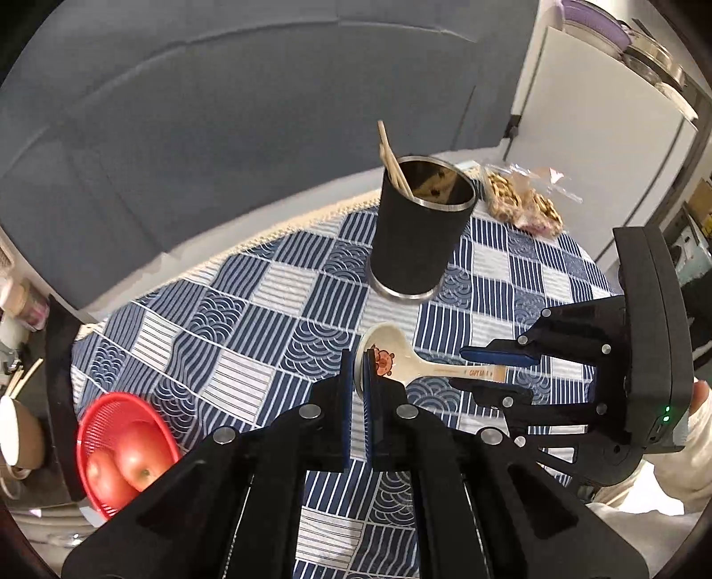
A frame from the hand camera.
Query: What is the distance between the camera and the spot at pixel (192, 247)?
[a] 41.5 centimeters [b] 68.6 centimeters
Result: a
Query: If I'm looking through this camera, how far away is the spot at pixel (243, 278)?
[a] 19.4 centimeters [b] 73.6 centimeters [c] 37.8 centimeters
Result: c
Query: The spot at pixel (243, 278) to the spot at pixel (192, 247), how far?
[a] 21.4 centimeters [b] 14.0 centimeters [c] 32.7 centimeters [d] 50.0 centimeters
Result: b
Query: What is the distance between the spot at pixel (343, 248) and the spot at pixel (356, 333), measured point to point?
[a] 14.3 centimeters [b] 9.5 centimeters
Result: a
Query: For this image, determine the depth of the spot at pixel (418, 269).
[a] 62.2 centimeters [b] 16.8 centimeters [c] 32.3 centimeters [d] 8.7 centimeters
Result: c
Query: Measure the spot at pixel (187, 377) to the spot at pixel (175, 177), straight line.
[a] 15.2 centimeters [b] 27.8 centimeters [c] 8.3 centimeters
Result: b
